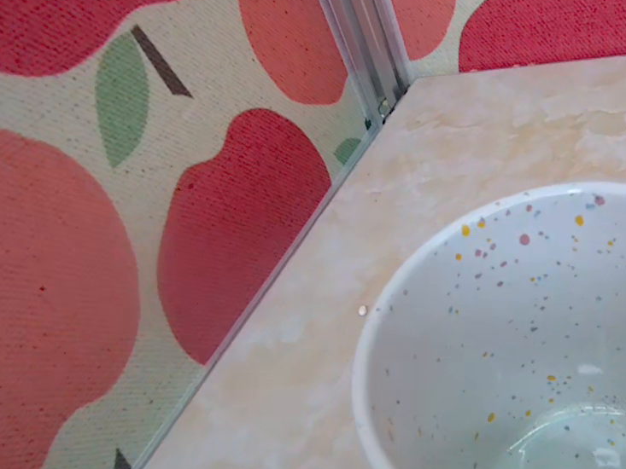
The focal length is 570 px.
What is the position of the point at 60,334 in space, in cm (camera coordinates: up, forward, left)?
(-4.9, 33.0, 11.8)

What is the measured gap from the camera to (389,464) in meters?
0.104

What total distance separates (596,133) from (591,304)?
209 mm

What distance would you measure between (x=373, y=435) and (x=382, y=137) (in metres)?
0.336

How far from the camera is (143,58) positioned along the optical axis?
37.2 centimetres

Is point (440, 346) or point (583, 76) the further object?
point (583, 76)

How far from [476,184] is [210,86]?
18.2 cm

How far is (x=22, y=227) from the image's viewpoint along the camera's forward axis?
0.320 metres

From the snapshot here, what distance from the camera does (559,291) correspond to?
154mm

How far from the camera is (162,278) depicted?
1.235 feet

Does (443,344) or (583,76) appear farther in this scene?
(583,76)

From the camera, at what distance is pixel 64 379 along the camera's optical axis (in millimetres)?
332

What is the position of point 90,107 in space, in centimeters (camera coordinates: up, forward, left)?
(5.9, 34.7, 10.6)

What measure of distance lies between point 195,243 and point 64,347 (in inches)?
3.74

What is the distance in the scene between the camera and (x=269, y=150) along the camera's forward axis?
450mm

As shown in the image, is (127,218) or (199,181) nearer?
(127,218)

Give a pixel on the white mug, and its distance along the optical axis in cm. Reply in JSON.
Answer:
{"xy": [567, 391], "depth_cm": 18.0}

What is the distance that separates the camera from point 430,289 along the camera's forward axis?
0.146 m
